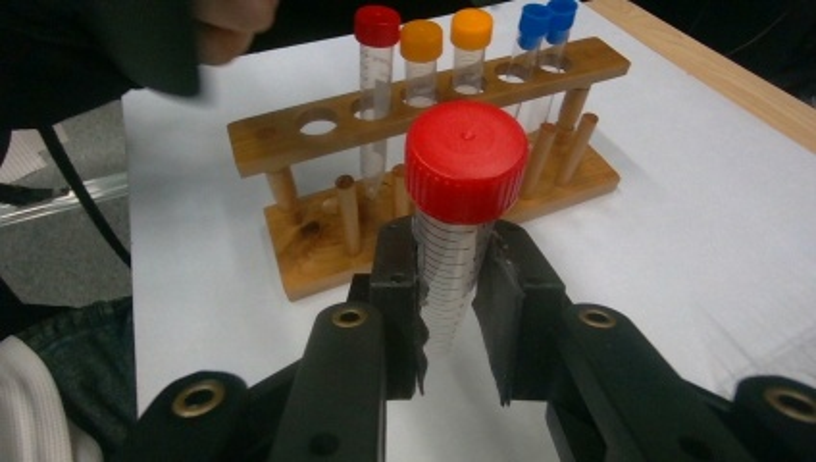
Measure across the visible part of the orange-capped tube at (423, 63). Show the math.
Real size ≈ 1.5 cm
Opposite edges: (405, 63), (435, 63)
Size in the image = 435 - 405 = 30 px
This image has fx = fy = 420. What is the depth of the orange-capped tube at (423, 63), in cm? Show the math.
Distance = focal length · real size / size in the image = 420 · 1.5 / 30 = 21.0 cm
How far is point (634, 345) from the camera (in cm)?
6.0
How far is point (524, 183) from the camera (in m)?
0.269
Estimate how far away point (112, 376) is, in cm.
27.2
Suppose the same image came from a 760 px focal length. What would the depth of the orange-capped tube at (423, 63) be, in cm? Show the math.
Distance = focal length · real size / size in the image = 760 · 1.5 / 30 = 38.0 cm
